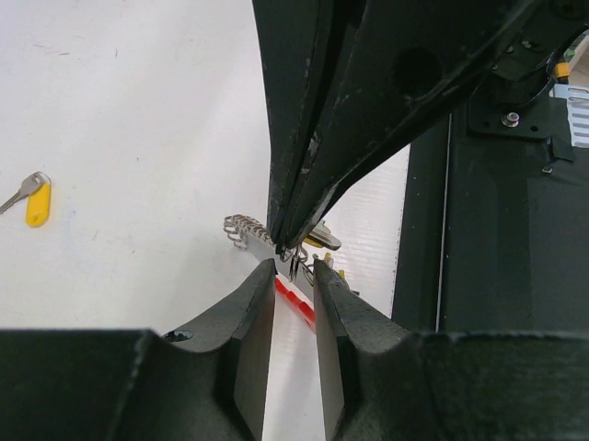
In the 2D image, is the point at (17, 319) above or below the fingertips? In the 2D image, the point at (17, 319) is below the fingertips.
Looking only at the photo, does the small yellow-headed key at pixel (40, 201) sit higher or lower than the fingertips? The small yellow-headed key at pixel (40, 201) is higher in the photo.
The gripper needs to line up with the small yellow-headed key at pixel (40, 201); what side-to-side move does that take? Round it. Looks like 25 centimeters to the left.
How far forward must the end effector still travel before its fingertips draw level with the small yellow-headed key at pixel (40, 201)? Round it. 16 centimeters in the pointing direction.
